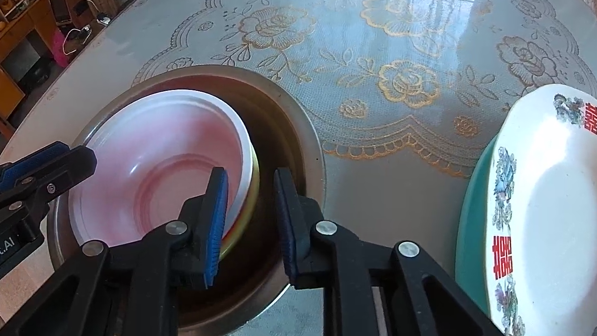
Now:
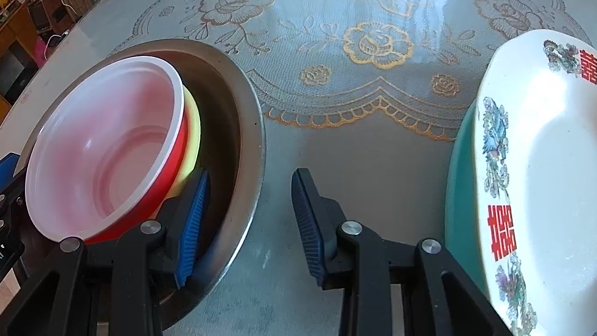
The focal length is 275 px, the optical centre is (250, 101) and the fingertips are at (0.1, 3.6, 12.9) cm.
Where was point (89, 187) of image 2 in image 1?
[130, 204]
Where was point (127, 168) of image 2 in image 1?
[169, 190]
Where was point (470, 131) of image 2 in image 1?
[484, 173]
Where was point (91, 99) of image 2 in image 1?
[139, 122]
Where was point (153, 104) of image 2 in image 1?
[203, 135]
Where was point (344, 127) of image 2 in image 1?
[377, 159]
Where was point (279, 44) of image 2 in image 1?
[320, 74]
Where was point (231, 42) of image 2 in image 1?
[274, 68]
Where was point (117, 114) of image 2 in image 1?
[164, 140]
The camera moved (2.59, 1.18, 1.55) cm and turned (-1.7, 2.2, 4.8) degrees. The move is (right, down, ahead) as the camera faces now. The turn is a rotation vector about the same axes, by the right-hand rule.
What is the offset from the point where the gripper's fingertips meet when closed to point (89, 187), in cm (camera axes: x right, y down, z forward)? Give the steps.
Same point in image 1: (130, 204)
Lens distortion: too large to triangulate
Estimated depth ≈ 14.9 cm
Right of the camera ≈ -10.4 cm
Down from the camera ≈ 5.5 cm
From the fingertips = (right, down, depth) - fingertips = (-10.4, 5.5, 14.9) - (0.1, 3.6, 12.9) = (-10.5, 1.9, 2.0) cm
Between the fingers? no
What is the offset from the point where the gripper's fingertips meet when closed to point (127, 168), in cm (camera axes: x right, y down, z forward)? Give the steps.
Same point in image 1: (169, 190)
Lens distortion: too large to triangulate
Estimated depth ≈ 16.0 cm
Right of the camera ≈ -7.9 cm
Down from the camera ≈ 4.2 cm
From the fingertips = (right, down, depth) - fingertips = (-7.9, 4.2, 16.0) - (0.1, 3.6, 12.9) = (-8.0, 0.6, 3.1) cm
Between the fingers? no
